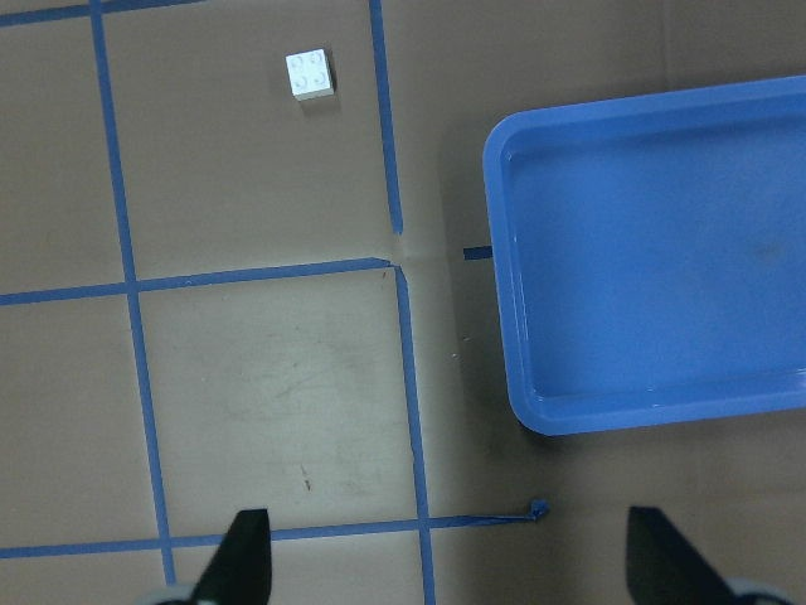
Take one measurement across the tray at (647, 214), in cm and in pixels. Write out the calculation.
True span ≈ 26.4 cm
Edges: (641, 97), (677, 419)
Span in pixels = sqrt((677 - 641)^2 + (419 - 97)^2) = 324 px
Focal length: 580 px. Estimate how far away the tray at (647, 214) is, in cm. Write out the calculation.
Distance = focal length * true span / span in pixels = 580 * 26.4 / 324 = 47.3 cm
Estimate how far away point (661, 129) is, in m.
0.490
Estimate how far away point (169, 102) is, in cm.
51.1
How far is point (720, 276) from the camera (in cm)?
50.1
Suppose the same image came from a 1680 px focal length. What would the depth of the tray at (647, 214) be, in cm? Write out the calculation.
Distance = focal length * true span / span in pixels = 1680 * 26.4 / 324 = 136.9 cm
